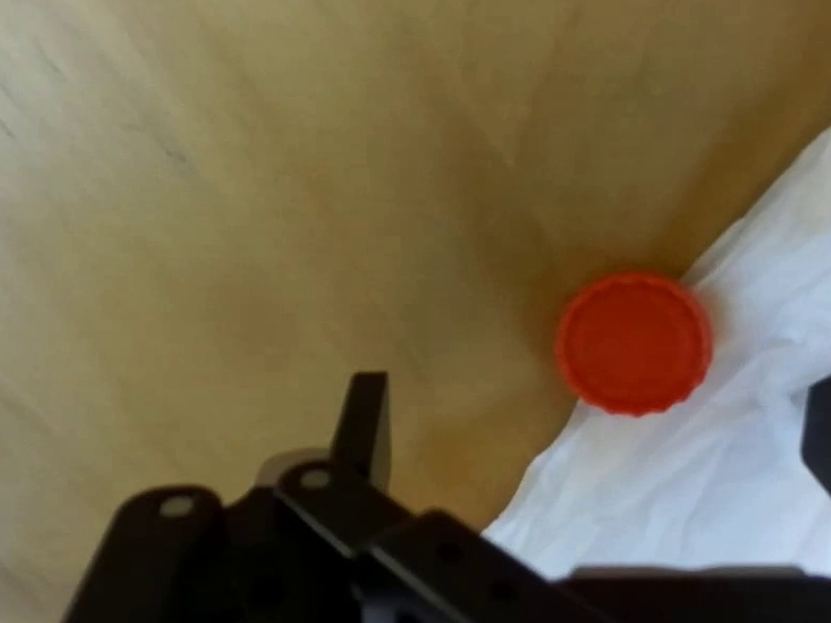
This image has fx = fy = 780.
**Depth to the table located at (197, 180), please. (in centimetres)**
15.3 centimetres

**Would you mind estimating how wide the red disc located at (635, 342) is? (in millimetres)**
32 millimetres

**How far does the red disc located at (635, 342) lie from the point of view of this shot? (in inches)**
6.4 inches

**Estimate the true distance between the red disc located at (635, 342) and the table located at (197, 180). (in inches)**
3.7 inches

